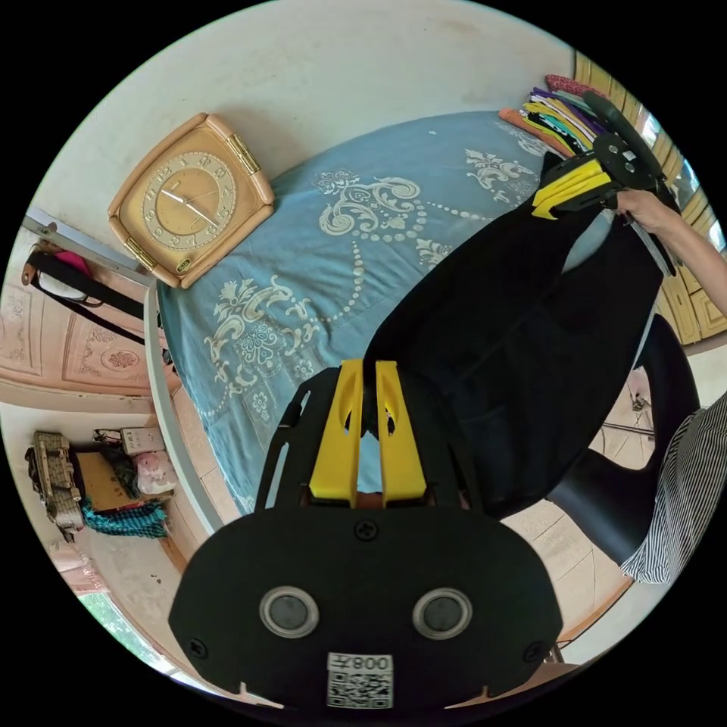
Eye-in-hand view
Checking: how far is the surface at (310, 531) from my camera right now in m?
about 0.046 m

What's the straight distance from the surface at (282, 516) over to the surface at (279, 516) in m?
about 0.001 m

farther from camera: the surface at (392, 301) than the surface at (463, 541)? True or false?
true

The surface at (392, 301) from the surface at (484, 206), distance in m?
about 0.416 m

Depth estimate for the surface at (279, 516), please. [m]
about 0.049 m

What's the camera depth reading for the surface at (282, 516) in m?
about 0.049 m

